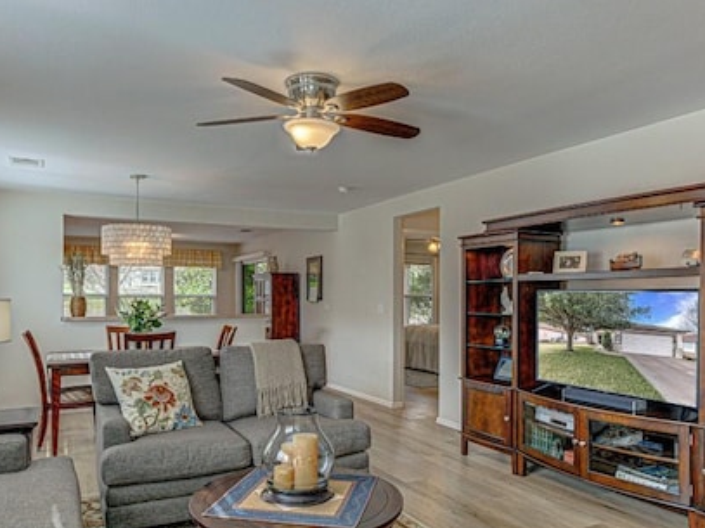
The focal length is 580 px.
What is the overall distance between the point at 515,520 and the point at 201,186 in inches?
168

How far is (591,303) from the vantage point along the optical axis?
3978 mm

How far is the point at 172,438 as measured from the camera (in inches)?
124

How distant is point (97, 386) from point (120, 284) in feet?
26.0

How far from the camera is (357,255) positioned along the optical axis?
297 inches

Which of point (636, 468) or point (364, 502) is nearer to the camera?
point (364, 502)

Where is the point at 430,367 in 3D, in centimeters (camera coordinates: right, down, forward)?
(122, 165, 918)

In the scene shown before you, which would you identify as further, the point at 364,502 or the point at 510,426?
the point at 510,426

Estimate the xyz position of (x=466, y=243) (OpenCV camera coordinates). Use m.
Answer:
(0.93, -0.16, 4.87)

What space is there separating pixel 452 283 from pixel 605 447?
2.44 metres

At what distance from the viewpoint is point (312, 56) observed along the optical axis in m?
2.80

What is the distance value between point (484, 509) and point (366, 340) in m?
3.85

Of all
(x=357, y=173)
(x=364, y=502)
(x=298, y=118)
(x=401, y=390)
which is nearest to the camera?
(x=364, y=502)

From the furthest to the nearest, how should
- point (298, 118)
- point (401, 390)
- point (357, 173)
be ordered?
point (401, 390), point (357, 173), point (298, 118)

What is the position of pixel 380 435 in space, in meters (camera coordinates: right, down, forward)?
(0.25, 1.62, 5.39)

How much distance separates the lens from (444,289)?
5921mm

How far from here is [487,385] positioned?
4560 mm

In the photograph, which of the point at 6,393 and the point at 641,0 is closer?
the point at 641,0

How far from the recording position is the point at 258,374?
12.7 feet

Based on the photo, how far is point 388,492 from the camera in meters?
2.44

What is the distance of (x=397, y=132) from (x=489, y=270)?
2.09 meters

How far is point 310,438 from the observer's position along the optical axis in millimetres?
2322

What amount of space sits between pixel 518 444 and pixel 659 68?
256 cm
